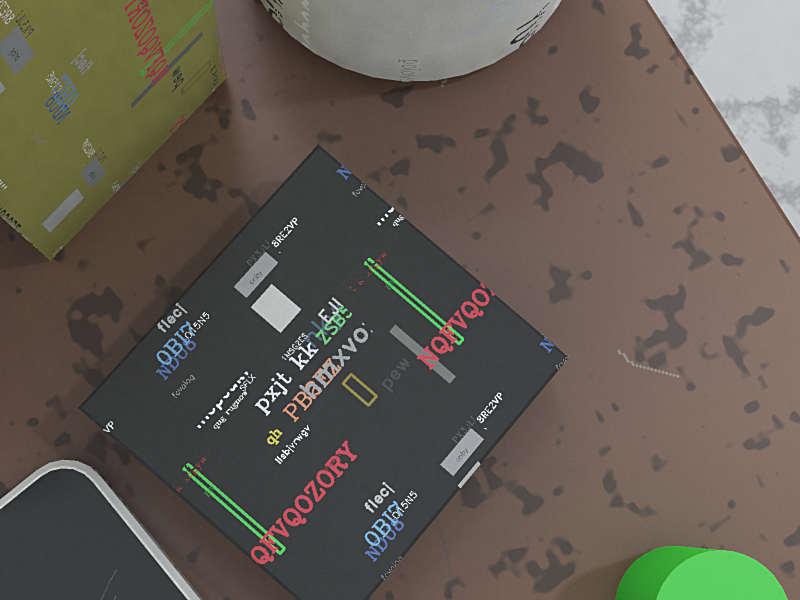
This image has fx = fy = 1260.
the box at x=325, y=385 observed depth: 0.279 m
camera depth of point x=625, y=442: 0.310 m
point x=20, y=157 camera distance: 0.244 m
lens-to-point x=202, y=467 distance: 0.274 m
